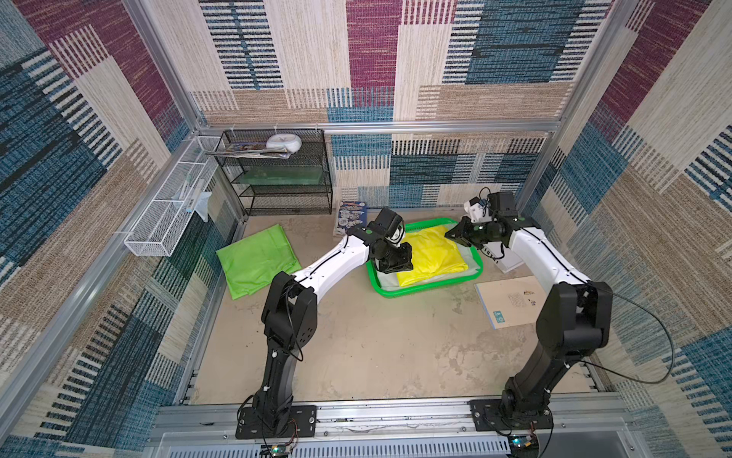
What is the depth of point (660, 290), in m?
0.661
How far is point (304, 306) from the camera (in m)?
0.504
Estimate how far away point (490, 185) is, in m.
1.191
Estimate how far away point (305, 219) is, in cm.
119.8
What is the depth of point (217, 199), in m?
1.095
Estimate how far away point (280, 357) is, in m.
0.562
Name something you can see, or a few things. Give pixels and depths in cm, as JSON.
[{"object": "black wire shelf rack", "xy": [281, 171], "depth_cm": 108.4}, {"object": "magazine on rack", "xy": [242, 149], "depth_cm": 93.9}, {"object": "white bowl on rack", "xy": [291, 142], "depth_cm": 90.1}]
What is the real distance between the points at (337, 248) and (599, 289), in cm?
47.6
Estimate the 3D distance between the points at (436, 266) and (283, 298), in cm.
52.7
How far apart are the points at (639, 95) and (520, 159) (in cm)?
40.3
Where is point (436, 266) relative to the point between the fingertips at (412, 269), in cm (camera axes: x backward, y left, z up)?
-5.2, -8.5, 0.4
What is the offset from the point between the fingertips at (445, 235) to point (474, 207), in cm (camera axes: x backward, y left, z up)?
5.5, -7.1, 8.1
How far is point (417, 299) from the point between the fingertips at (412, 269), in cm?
14.5
